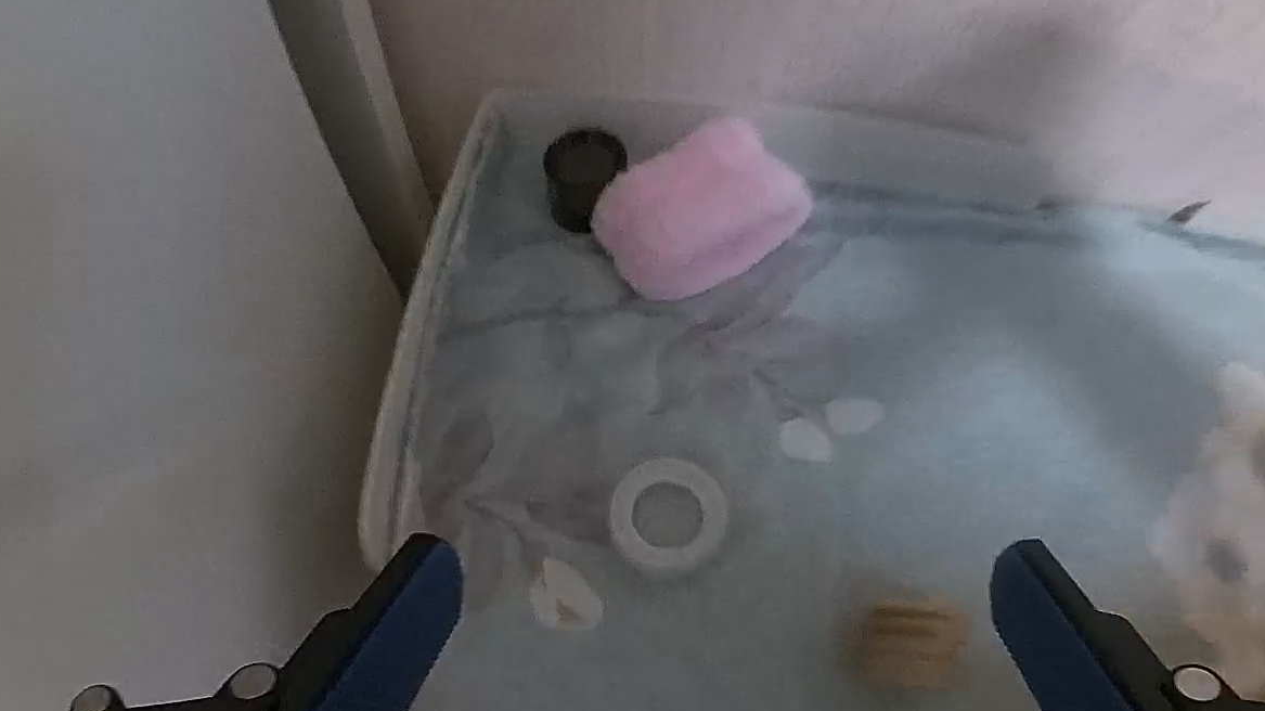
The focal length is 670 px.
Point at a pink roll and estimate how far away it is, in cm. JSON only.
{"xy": [700, 223], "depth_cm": 25.8}
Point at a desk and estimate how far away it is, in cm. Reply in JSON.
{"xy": [1002, 389], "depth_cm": 27.6}
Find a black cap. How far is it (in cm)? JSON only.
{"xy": [581, 172], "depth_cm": 27.0}
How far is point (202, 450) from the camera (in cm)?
16.3
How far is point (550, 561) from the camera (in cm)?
22.4
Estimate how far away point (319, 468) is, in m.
0.229
